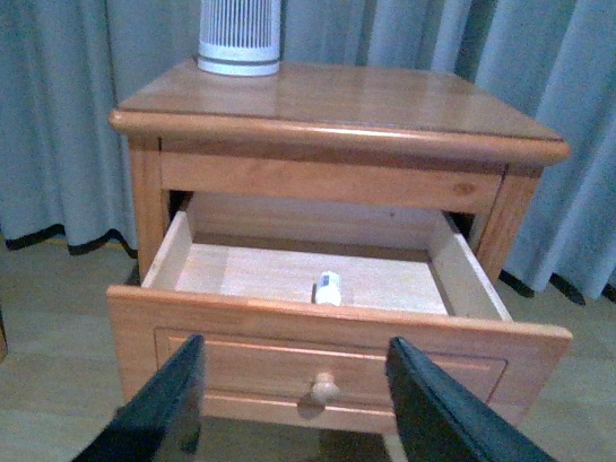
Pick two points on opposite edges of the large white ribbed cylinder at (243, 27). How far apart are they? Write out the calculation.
Physical size ≈ 11.5 cm
Opposite edges: (200, 26), (279, 28)
Size in the image = √((279 - 200)² + (28 - 26)²) = 79 px
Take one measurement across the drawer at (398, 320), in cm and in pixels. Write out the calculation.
Physical size ≈ 36.2 cm
Opposite edges: (108, 296), (569, 335)
Size in the image = √((569 - 108)² + (335 - 296)²) = 463 px
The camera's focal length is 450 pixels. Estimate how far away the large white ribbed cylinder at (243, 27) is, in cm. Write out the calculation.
Depth = focal length × physical size / size in the image = 450 × 11.5 / 79 = 65.5 cm
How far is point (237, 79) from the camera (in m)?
0.63
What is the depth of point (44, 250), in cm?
109.9
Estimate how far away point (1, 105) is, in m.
0.89
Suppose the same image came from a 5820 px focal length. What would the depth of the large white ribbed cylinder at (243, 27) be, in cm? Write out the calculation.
Depth = focal length × physical size / size in the image = 5820 × 11.5 / 79 = 847.2 cm
